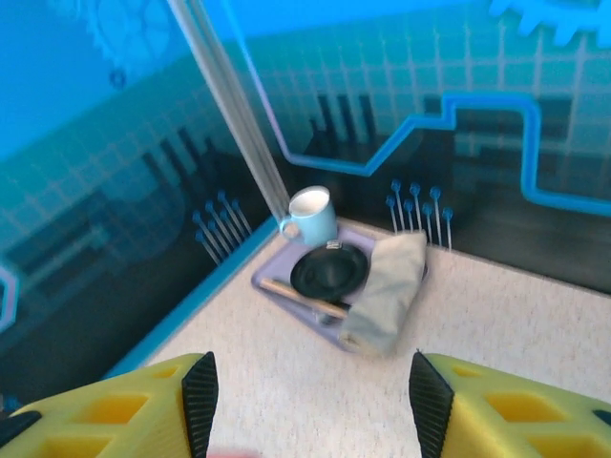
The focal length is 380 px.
How far into the scene is pixel [579, 149], counting from the camera in cm? Number only.
Answer:
43.0
does pixel [90, 72] sit further than 35 cm away from the lens
Answer:
Yes
need distance pixel [432, 440] to pixel [227, 146]
I need it in cm. Number only.
Answer:
79.5
Relative to the camera, is pixel [227, 146] nearer than pixel [432, 440]?
Answer:
No
How far from the camera would you say pixel [5, 265] is in cm? Number only.
Answer:
57.3
Can you tell how far pixel [152, 80] is from the camera in cm? Number only.
Answer:
66.6
